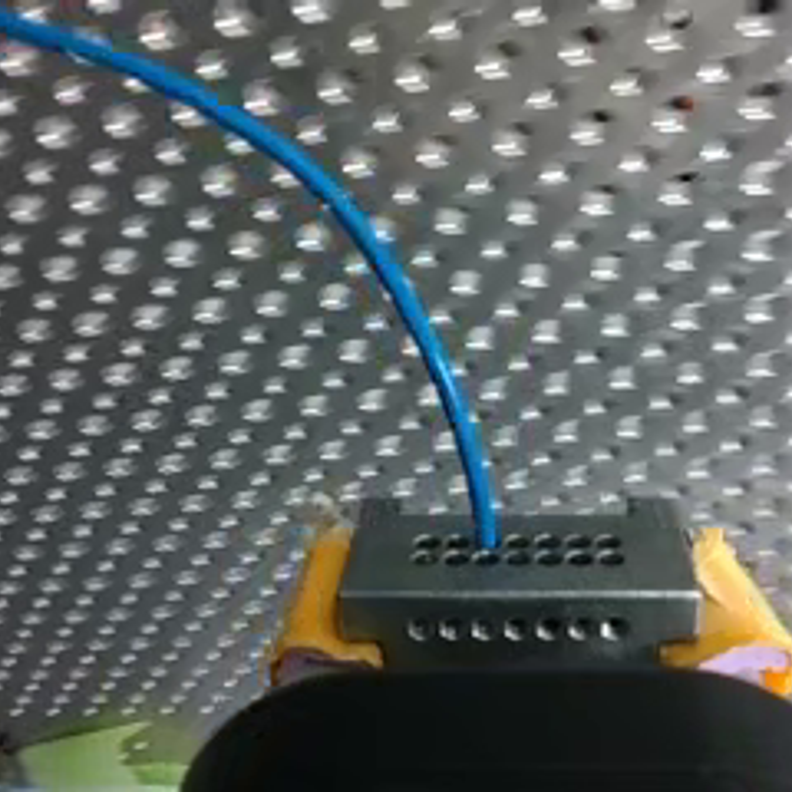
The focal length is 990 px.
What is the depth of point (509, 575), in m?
0.12
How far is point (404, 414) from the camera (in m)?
0.32
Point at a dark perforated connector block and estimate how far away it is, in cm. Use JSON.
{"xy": [579, 595], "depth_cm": 11.1}
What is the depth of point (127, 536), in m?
0.38
